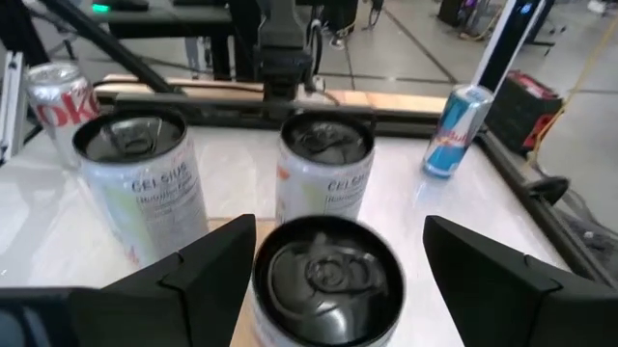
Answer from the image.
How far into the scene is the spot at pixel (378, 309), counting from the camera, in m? 0.102 m
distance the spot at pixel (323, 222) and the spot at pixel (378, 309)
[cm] 3.9 cm
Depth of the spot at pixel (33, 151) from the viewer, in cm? 45.2 cm
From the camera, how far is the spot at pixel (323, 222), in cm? 12.6 cm
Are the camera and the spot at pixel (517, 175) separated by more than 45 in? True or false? false
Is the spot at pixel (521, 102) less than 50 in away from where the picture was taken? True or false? false
